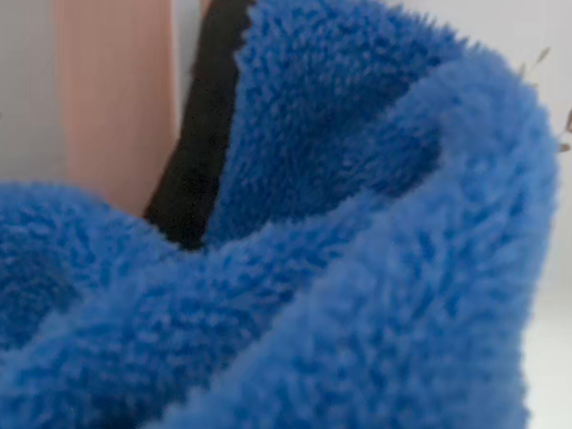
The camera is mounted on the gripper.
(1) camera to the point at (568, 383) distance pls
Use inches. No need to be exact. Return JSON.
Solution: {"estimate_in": 5}
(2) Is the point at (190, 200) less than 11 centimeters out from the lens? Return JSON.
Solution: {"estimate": true}
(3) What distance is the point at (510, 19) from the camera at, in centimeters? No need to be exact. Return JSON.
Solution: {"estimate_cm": 11}
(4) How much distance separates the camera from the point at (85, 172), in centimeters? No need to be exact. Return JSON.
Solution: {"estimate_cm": 10}
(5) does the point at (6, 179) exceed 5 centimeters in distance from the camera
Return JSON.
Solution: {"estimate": true}
